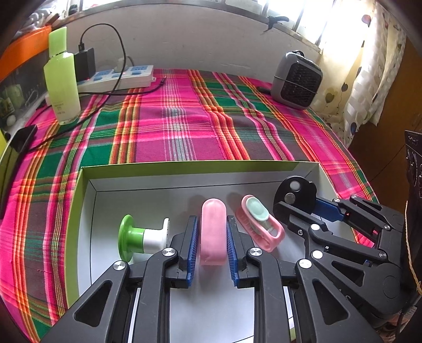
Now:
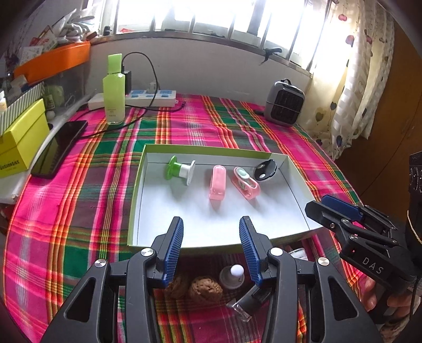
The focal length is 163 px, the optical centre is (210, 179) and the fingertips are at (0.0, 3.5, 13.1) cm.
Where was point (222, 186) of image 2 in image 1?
[220, 244]
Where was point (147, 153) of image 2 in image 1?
[91, 181]
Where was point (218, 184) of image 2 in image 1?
[213, 243]
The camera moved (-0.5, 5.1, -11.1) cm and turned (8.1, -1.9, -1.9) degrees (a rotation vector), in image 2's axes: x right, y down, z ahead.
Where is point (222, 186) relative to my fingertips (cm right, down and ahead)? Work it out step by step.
Match in image 1: (220, 244)
Lens distortion: small
Without the rotation = (220, 244) rotated by (-8.1, 1.9, 1.9) degrees = (224, 273)
Shift in y = 273 − 186 = 87 px
Pixels from centre = 273 − 179 = 94 px
Depth = (focal length × move down − pixels from centre × move ahead) / shift = (163 × 5.1 − 94 × (-11.1)) / 87 = (831.3 − (-1043.4)) / 87 = 1874.7 / 87 = 21.5 cm
Right of the camera = (x − centre x) × depth / focal length = (222 − 210) × 21.5 / 163 = 1.6 cm
Down from the camera = (y − centre y) × depth / focal length = (186 − 179) × 21.5 / 163 = 0.9 cm
From the fingertips = (right, down, depth) − fingertips = (1.6, 0.9, 21.5) − (0.0, 3.5, 13.1) = (1.6, -2.6, 8.4) cm
Between the fingers? no
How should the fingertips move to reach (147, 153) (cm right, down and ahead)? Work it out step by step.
Match in image 1: (91, 181)
Lens distortion: too large to triangulate
Depth by eye ≈ 22.5 cm
Right of the camera ≈ -9.3 cm
Down from the camera ≈ -3.8 cm
From the fingertips = (right, down, depth) − fingertips = (-9.3, -3.8, 22.5) − (0.0, 3.5, 13.1) = (-9.3, -7.3, 9.4) cm
Between the fingers? no
